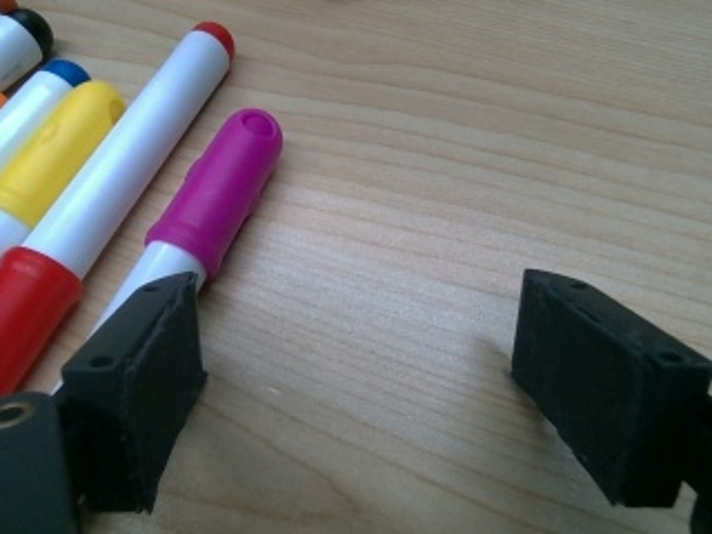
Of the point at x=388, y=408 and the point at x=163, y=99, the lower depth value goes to the point at x=388, y=408.
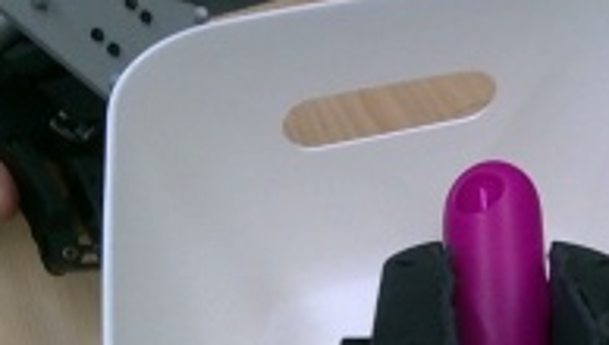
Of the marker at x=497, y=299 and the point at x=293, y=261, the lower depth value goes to the marker at x=497, y=299.
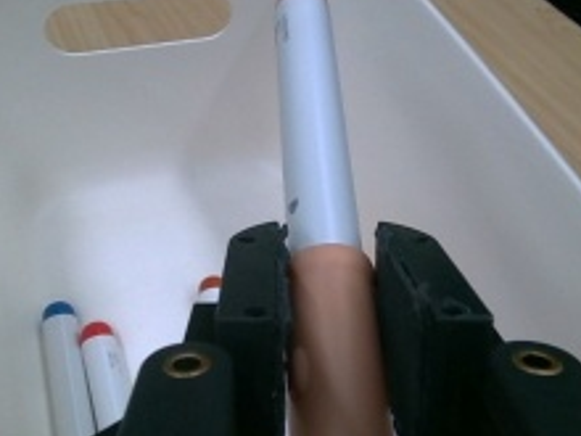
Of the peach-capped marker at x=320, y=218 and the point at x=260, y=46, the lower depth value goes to the peach-capped marker at x=320, y=218.
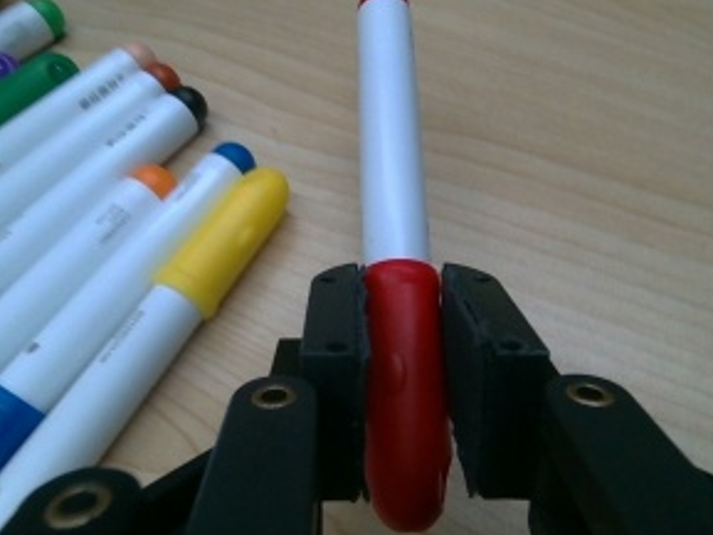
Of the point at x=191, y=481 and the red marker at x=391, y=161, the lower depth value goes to the point at x=191, y=481.
